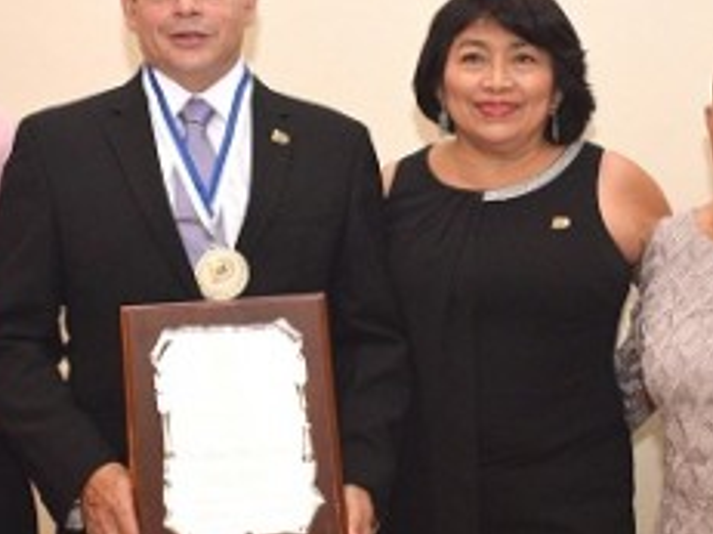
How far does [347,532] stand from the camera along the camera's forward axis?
205 cm

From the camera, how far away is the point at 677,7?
113 inches

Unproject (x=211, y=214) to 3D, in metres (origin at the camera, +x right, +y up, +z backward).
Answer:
(-0.24, 0.08, -2.15)

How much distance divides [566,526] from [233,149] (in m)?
0.85

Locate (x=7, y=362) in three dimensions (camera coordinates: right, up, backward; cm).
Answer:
(-56, -15, -210)

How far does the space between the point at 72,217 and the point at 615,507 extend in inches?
41.1

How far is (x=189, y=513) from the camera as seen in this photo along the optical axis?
77.6 inches

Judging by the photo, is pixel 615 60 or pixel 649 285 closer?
pixel 649 285

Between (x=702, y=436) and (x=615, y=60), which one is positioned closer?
(x=702, y=436)

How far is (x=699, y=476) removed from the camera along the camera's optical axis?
216 centimetres

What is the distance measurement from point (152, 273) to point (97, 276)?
9cm

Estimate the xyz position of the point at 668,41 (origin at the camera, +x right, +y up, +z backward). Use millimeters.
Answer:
(666, 481, -2888)

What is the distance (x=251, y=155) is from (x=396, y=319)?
372 mm

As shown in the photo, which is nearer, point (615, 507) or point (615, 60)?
point (615, 507)

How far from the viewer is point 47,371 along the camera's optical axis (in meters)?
2.10

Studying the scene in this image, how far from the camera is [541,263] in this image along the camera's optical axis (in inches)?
88.5

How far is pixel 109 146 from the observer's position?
7.09 feet

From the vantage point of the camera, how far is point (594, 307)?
2.27 metres

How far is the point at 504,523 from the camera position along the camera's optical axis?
226cm

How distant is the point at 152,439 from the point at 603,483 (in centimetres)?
80

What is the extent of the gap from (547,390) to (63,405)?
0.81 metres
